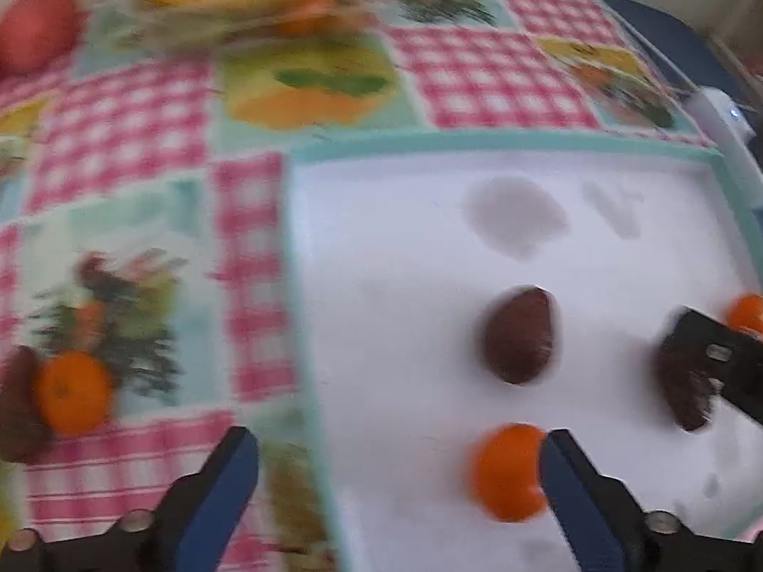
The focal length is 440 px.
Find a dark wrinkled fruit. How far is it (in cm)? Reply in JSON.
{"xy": [519, 324], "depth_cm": 17.0}
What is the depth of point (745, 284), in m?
0.23
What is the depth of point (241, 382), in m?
0.18
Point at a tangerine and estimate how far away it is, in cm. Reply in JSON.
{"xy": [503, 469], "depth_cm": 14.9}
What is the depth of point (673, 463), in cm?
18.9
